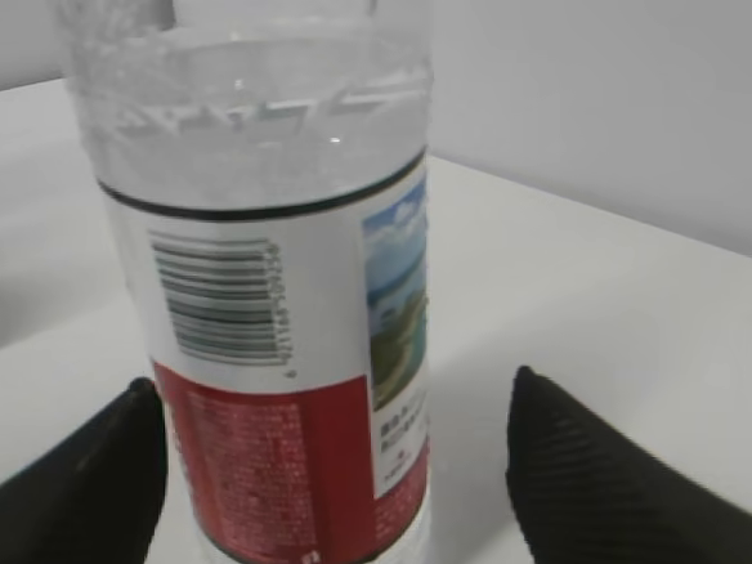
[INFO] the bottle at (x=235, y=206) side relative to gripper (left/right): left
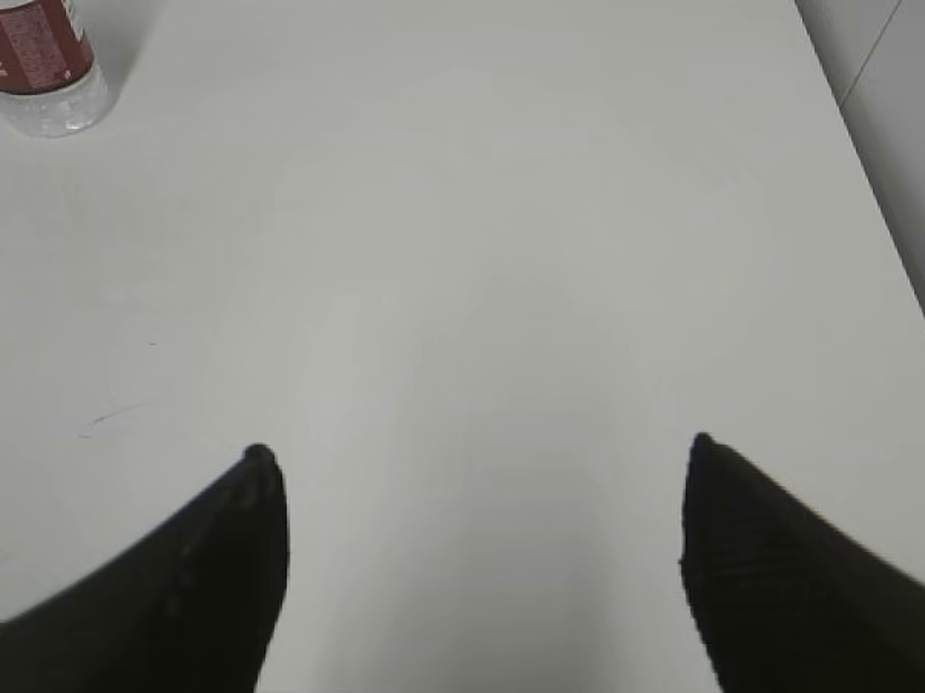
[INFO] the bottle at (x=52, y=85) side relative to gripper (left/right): left
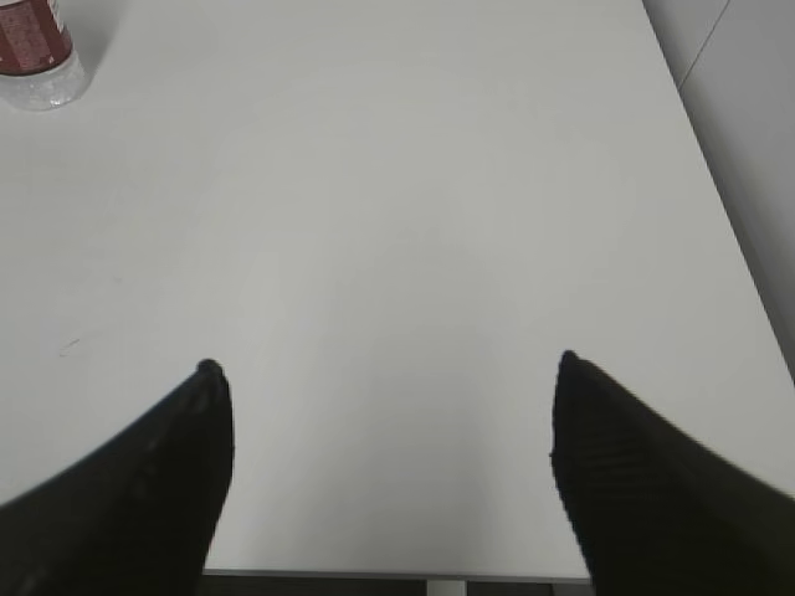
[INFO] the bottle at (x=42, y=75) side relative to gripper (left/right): left
